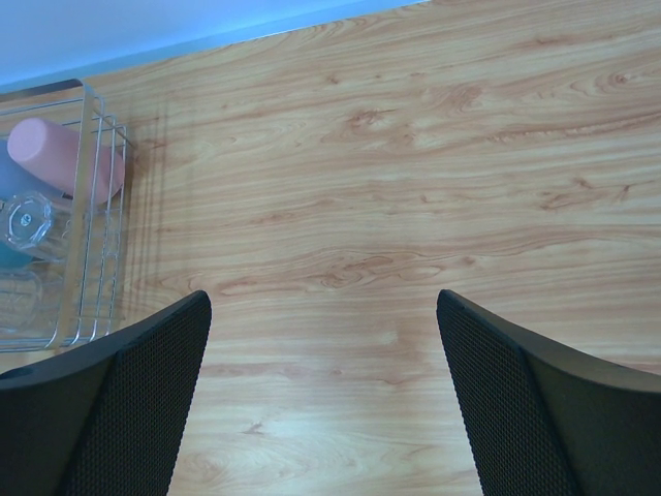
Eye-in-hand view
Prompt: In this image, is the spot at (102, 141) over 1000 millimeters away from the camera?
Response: no

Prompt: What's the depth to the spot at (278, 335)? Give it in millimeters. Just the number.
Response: 448

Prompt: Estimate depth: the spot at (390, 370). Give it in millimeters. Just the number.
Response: 412

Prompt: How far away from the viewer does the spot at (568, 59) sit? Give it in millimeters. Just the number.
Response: 438

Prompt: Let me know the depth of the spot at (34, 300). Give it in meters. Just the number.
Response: 0.471

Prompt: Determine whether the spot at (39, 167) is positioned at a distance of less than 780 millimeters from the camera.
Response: yes

